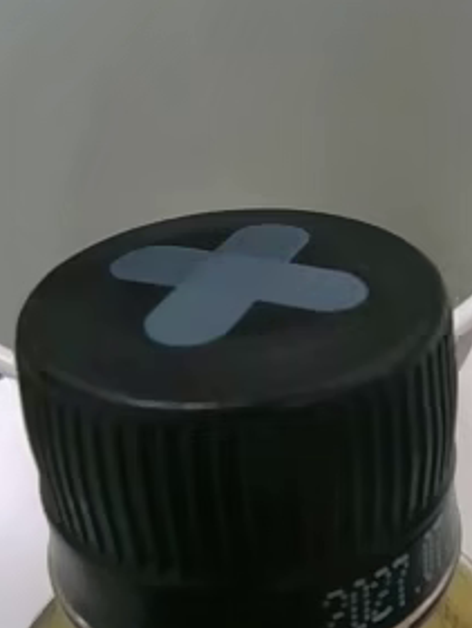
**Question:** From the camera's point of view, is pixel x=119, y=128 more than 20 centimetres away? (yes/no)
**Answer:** yes

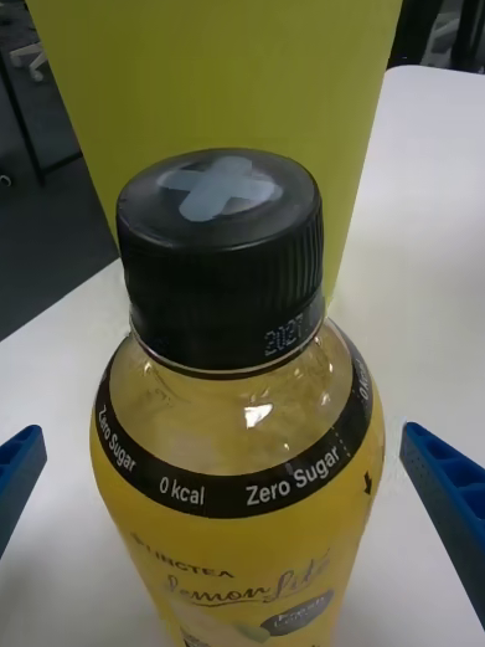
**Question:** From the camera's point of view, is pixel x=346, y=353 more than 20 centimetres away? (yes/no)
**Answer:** no

